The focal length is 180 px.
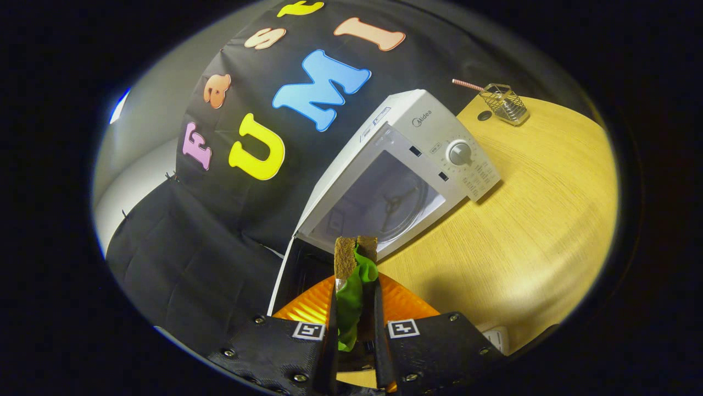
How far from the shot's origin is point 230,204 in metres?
0.857

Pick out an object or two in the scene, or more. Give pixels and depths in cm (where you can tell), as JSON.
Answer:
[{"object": "wire basket", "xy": [505, 102]}, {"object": "white microwave", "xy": [406, 160], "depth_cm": 24.8}, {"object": "orange ribbed plate", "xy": [403, 302], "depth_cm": 9.0}, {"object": "striped straw", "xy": [467, 84]}, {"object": "sandwich", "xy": [351, 275], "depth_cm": 11.4}, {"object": "light wooden table", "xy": [527, 220]}]

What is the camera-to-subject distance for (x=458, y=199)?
12.08 inches

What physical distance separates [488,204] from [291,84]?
0.784 meters

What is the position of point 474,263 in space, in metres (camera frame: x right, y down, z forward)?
(0.202, 0.115, 0.244)

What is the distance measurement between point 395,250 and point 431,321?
40.0cm

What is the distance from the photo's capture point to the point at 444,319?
0.198 feet

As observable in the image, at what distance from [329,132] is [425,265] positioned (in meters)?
0.616

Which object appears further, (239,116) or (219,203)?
(219,203)

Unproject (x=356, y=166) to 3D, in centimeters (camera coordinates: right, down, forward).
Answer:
(0.0, -6.4, 25.5)

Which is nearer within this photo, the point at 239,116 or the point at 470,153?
the point at 470,153

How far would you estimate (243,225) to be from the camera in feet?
3.014

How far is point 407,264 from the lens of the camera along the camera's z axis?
1.260 ft

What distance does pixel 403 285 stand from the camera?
35.5 centimetres

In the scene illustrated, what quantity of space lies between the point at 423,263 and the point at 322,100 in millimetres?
694

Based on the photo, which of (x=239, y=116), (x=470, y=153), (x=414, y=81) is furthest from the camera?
(x=239, y=116)

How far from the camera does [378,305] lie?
8.8 cm

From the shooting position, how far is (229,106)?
560 mm
